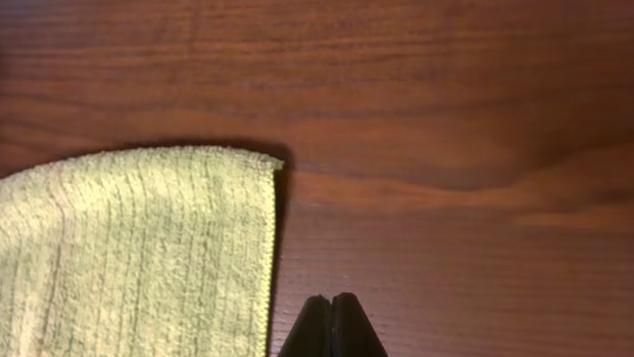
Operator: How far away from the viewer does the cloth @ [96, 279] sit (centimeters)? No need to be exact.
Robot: 25
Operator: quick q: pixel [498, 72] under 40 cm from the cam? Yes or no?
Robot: Yes.
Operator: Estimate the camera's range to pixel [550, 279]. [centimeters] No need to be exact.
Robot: 19
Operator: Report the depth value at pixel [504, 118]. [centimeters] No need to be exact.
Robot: 20
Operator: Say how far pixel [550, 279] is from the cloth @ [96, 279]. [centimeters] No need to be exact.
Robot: 23
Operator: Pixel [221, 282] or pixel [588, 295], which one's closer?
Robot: pixel [588, 295]
